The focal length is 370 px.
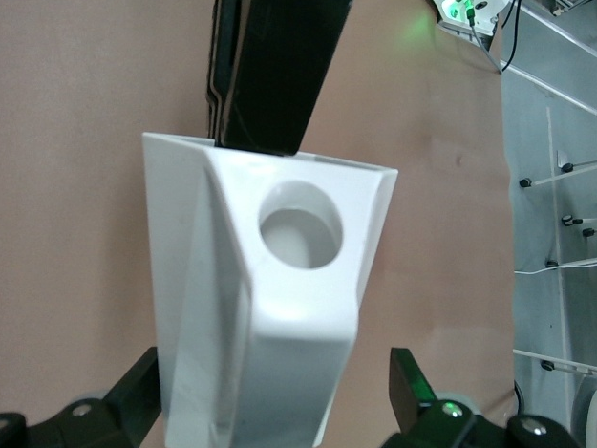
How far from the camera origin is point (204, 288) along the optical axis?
110 millimetres

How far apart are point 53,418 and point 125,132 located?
396 mm

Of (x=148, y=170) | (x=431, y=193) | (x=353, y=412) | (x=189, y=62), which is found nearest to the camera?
(x=148, y=170)

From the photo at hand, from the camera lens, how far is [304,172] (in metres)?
0.107

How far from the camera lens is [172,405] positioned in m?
0.133

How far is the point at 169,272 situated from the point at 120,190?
35.3 centimetres

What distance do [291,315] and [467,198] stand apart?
2.333ft

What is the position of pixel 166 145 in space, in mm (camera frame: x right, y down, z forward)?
(-40, -24, 113)

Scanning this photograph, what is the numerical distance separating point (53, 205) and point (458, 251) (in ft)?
2.080

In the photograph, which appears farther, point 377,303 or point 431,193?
point 431,193

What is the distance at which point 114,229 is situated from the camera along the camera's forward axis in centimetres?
41.9

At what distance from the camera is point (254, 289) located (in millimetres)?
91

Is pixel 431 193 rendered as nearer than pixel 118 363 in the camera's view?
No

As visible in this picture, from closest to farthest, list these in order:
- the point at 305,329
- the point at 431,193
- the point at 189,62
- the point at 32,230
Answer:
the point at 305,329 < the point at 32,230 < the point at 189,62 < the point at 431,193

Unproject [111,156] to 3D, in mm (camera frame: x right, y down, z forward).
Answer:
(-216, -78, 429)

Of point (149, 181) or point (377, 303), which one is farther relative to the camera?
point (377, 303)

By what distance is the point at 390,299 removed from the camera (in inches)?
23.24

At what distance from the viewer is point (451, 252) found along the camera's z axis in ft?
2.210

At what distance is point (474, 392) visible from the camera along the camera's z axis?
2.149 ft

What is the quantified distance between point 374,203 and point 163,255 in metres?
0.069

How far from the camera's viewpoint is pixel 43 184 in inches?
15.51

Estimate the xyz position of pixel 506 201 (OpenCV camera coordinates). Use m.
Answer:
(0.442, -0.049, 0.776)

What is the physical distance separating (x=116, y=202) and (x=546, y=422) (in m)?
0.435
